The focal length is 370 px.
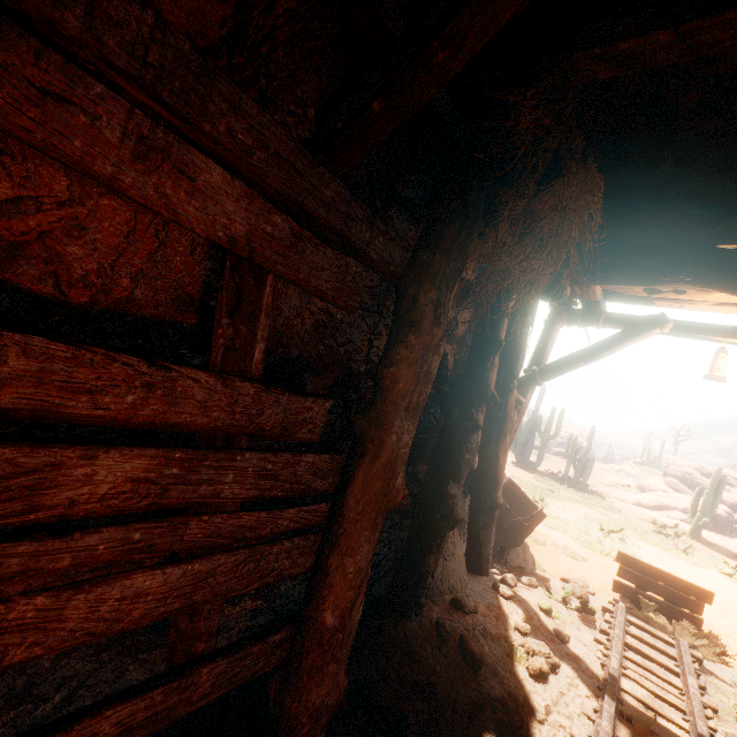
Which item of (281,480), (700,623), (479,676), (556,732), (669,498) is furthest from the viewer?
(669,498)

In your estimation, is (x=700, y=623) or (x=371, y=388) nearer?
(x=371, y=388)

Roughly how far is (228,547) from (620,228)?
11.7 ft

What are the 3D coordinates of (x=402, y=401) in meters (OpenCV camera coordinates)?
(0.19, 0.18, 2.05)

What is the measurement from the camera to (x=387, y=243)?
2.01 metres

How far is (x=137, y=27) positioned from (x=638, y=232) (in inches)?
134

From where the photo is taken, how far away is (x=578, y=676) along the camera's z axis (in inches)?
150

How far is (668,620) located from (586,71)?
734 cm

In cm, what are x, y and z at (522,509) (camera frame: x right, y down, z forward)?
(268, 246, 641)

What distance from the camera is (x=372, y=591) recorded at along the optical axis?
12.7 feet

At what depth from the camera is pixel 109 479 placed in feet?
4.05

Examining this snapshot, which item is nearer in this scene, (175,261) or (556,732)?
(175,261)

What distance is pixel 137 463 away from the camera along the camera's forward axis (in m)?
1.29

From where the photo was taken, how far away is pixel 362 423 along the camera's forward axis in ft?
6.86

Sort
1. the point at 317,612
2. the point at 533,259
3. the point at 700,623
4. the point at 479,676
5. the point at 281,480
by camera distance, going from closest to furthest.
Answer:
the point at 281,480, the point at 317,612, the point at 533,259, the point at 479,676, the point at 700,623

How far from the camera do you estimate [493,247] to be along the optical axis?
271 centimetres

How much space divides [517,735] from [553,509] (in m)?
13.0

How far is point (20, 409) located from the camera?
3.32 ft

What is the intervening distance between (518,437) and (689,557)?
11.6m

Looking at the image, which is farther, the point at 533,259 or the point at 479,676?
the point at 479,676

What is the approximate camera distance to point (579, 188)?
7.32ft

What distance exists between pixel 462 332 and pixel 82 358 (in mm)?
3070

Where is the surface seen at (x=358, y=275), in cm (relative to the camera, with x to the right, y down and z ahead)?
(-5, -48, 190)
